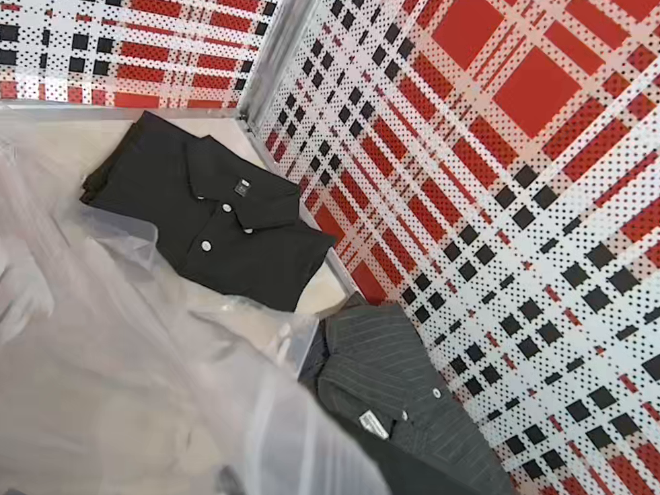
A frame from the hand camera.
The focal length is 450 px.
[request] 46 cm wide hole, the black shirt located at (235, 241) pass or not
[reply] Yes
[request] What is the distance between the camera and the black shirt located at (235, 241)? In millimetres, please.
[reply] 572 mm
